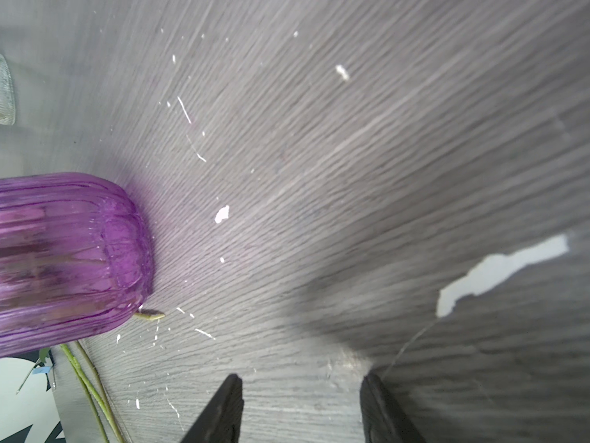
Estimate the distance between the fingertips and the purple vase.
Answer: 15.2 cm
